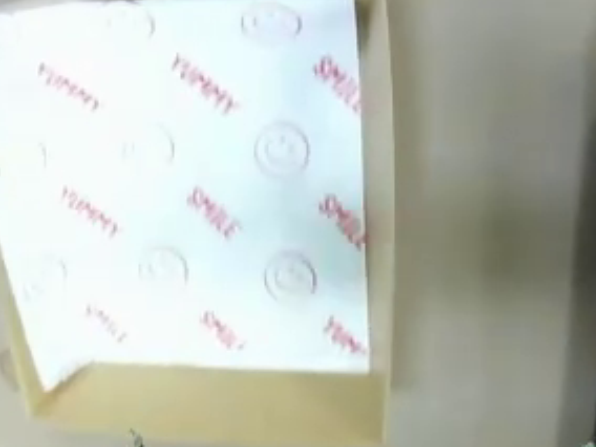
What distance is the surface at (397, 202) from the camera at (cm)? A rough figure will do. Answer in JSON. Answer: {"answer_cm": 24}
How far is the surface at (584, 359) from the surface at (492, 141) (cm)? A rough figure will do. Answer in JSON. Answer: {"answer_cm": 8}
For this photo, is the surface at (288, 24) or the surface at (194, 338) closer to the camera? Answer in JSON. Answer: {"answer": "surface at (288, 24)"}
From the camera, how far is the surface at (399, 154) (cm)? A rough figure will do. Answer in JSON. Answer: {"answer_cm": 24}
What's the depth to the surface at (492, 141) (cm)? A rough figure will do. Answer in JSON. Answer: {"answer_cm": 23}
Give the depth of the surface at (584, 359) relative to the camera. Answer in cm. A rough figure will do. Answer in JSON. Answer: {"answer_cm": 24}
What's the distance between the surface at (288, 24) and the surface at (399, 154) (cm)? A rough figure will do. Answer in JSON. Answer: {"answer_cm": 5}
Checking: how far is the surface at (194, 338) from the surface at (397, 202) (cm)? A rough figure will do. Answer in JSON. Answer: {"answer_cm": 9}
